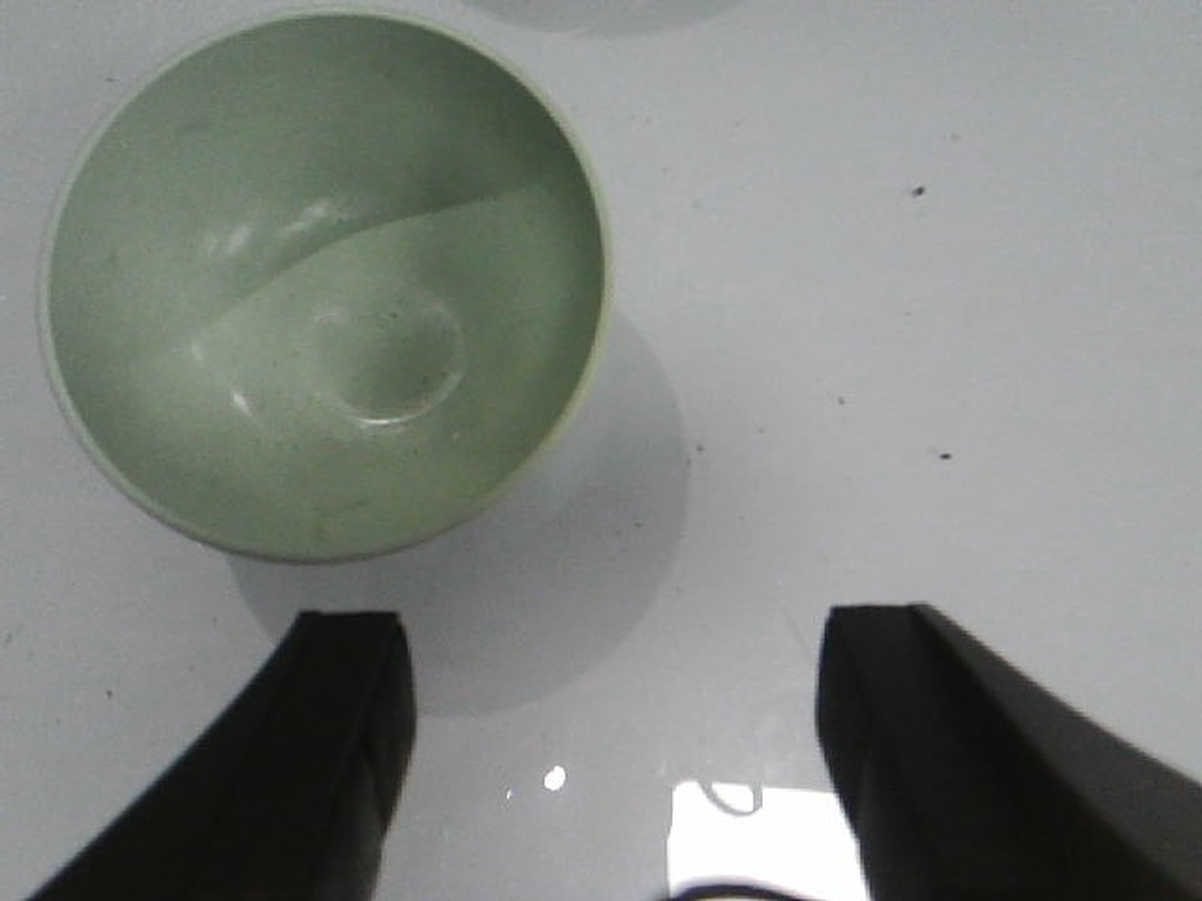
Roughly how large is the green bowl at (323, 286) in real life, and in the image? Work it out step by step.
True size ≈ 13.7 cm
Opposite edges: (131, 497), (513, 76)
Size in the image = √((513 - 131)² + (497 - 76)²) = 568 px
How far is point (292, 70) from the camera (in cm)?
25.0
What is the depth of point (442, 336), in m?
0.283
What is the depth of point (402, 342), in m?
0.282
